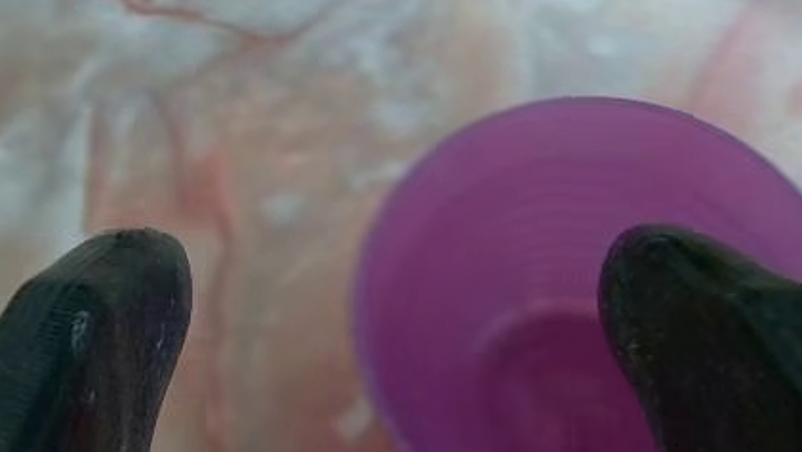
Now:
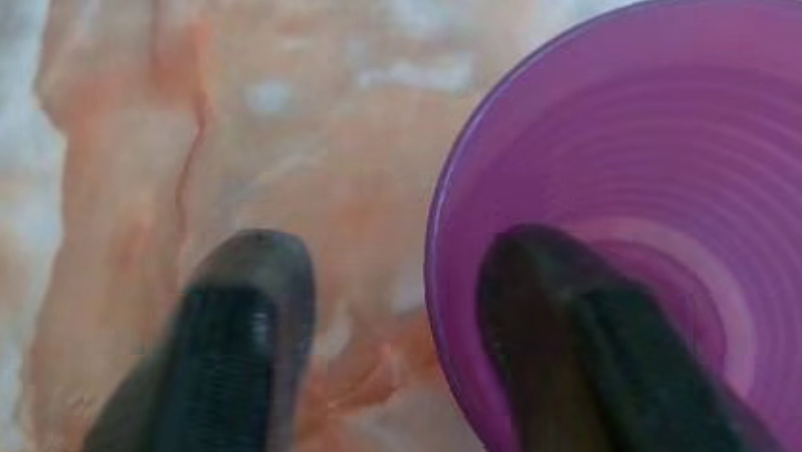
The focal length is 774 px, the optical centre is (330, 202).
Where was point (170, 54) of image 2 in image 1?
[193, 184]
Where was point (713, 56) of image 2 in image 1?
[607, 134]
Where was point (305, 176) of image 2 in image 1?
[319, 273]
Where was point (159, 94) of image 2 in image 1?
[187, 220]
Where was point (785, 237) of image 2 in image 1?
hidden
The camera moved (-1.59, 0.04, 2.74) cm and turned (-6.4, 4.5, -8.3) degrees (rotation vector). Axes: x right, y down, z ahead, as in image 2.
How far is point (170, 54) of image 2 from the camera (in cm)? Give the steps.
In image 1: (193, 184)
Lens distortion: small
Corrected for the turn = (193, 184) rotated by (6.4, -4.5, 8.3) degrees = (138, 71)
Shift in x = 138 - 170 = -32 px
Pixels from centre = 138 - 330 = -192 px
Depth = (focal length * move right - pixels from centre * move ahead) / shift = (774 * (-1.59) - (-192) * 2.74) / (-32) = (-1230.66 - (-526.08)) / (-32) = -704.58 / (-32) = 22.0 cm
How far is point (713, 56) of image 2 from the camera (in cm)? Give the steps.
In image 1: (607, 134)
Lens distortion: small
Corrected for the turn = (607, 134) rotated by (6.4, -4.5, 8.3) degrees = (556, 85)
Shift in x = 556 - 713 = -157 px
Pixels from centre = 556 - 330 = 226 px
Depth = (focal length * move right - pixels from centre * move ahead) / shift = (774 * (-1.59) - 226 * 2.74) / (-157) = (-1230.66 - 619.24) / (-157) = -1849.9 / (-157) = 11.8 cm
